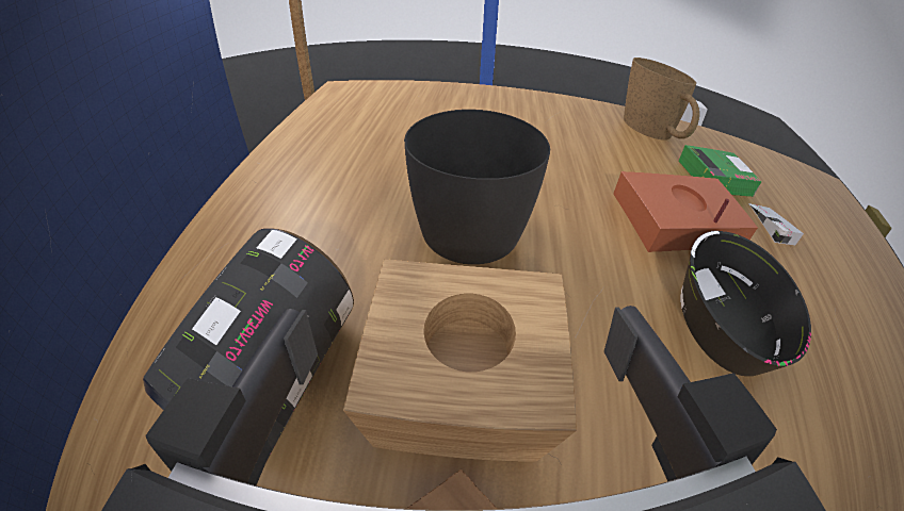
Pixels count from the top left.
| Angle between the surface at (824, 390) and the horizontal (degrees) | 0 |
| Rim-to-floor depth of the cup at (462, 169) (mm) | 76 |
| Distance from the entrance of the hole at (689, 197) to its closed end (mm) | 5 |
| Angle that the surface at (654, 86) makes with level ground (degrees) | 86 |
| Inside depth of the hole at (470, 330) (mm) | 23 |
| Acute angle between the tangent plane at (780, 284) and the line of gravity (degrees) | 16 |
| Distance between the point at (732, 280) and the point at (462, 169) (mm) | 260 |
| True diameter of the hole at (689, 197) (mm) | 40 |
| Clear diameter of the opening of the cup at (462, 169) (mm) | 94 |
